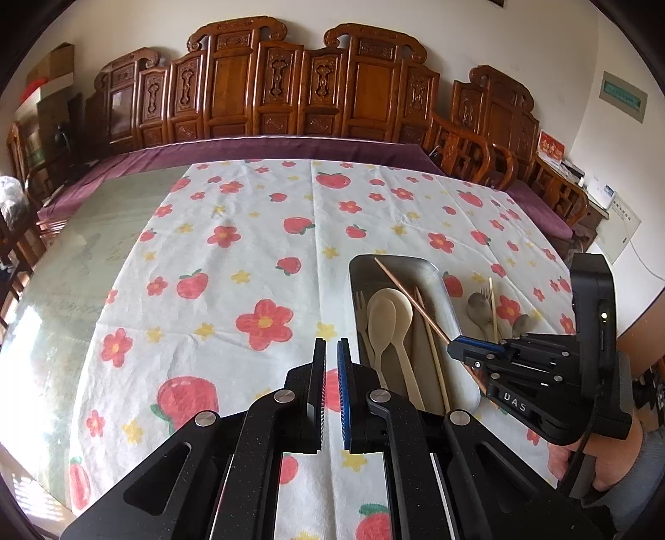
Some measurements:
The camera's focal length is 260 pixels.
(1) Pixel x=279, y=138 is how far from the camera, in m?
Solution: 1.026 m
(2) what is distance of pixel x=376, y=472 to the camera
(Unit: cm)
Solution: 19.9 cm
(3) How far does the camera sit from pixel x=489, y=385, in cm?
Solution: 14.5 cm
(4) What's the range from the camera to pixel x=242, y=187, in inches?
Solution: 19.7 in
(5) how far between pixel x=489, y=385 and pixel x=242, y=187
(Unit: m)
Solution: 0.544 m
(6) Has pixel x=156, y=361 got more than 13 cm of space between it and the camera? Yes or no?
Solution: yes
